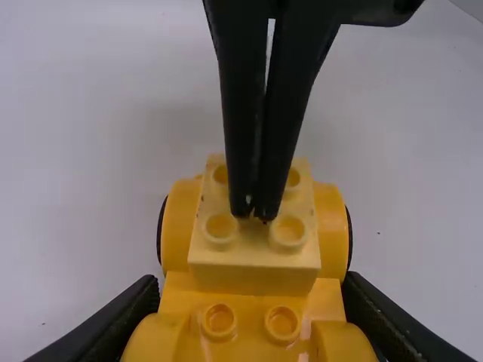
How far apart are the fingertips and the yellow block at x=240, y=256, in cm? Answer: Distance is 2.9 centimeters.
